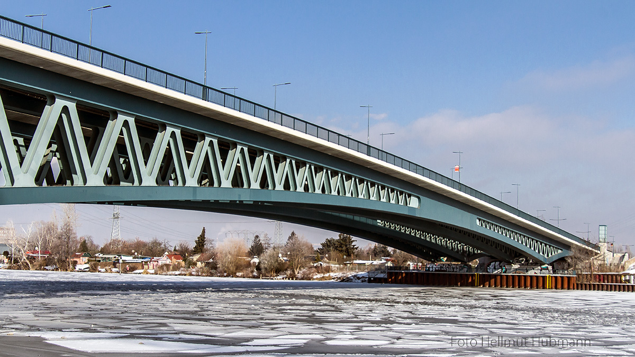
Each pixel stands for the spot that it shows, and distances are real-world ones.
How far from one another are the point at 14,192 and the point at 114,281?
3456cm

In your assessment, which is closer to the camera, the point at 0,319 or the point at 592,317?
the point at 0,319

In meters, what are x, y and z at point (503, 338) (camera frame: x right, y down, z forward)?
(5.03, 4.32, 16.33)

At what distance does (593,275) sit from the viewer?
68625mm

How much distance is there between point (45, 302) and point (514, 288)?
55.5m

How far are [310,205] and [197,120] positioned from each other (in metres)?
10.8

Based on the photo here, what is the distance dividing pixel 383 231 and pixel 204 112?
36345 millimetres

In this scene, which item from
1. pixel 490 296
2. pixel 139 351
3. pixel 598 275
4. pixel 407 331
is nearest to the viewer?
pixel 139 351

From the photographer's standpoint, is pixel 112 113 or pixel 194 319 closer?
pixel 194 319

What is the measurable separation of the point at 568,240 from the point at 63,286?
61908 millimetres

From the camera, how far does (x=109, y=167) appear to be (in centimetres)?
2773

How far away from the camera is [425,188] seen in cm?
5078

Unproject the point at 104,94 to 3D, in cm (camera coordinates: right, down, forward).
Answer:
(-869, -341, 2466)

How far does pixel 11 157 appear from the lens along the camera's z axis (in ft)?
68.0

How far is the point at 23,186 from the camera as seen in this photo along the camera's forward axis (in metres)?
21.1

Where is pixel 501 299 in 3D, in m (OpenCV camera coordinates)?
(12.40, 8.17, 40.75)

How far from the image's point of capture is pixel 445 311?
1042 inches

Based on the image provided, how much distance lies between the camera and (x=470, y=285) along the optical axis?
73.2 meters

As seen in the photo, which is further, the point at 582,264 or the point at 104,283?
the point at 582,264

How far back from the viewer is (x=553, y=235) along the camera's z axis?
243ft

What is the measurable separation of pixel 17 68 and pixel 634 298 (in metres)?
44.8

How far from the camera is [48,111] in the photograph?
22172 millimetres

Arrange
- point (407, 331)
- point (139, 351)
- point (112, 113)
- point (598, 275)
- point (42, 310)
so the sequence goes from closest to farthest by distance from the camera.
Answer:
1. point (139, 351)
2. point (407, 331)
3. point (42, 310)
4. point (112, 113)
5. point (598, 275)
